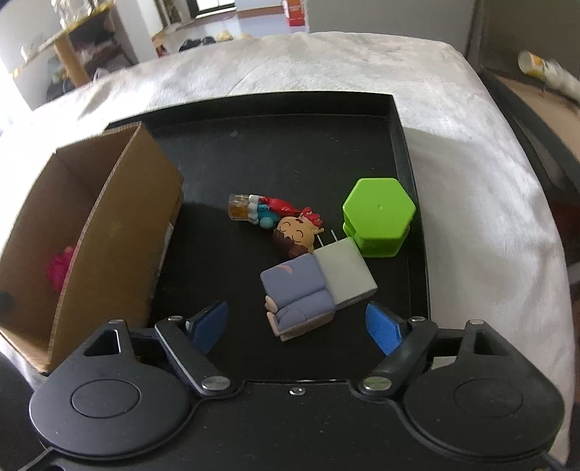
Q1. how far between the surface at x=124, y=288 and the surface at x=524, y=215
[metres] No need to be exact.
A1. Straight line: 0.37 metres.

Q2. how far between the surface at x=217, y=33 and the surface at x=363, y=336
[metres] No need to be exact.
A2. Straight line: 2.55 metres.

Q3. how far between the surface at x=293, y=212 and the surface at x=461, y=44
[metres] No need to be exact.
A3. Straight line: 1.67 metres.

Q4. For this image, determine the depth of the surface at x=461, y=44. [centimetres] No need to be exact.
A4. 104 centimetres from the camera.

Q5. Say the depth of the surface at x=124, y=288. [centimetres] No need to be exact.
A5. Depth: 18 centimetres.

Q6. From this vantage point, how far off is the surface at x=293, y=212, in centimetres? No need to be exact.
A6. It's about 22 centimetres away.

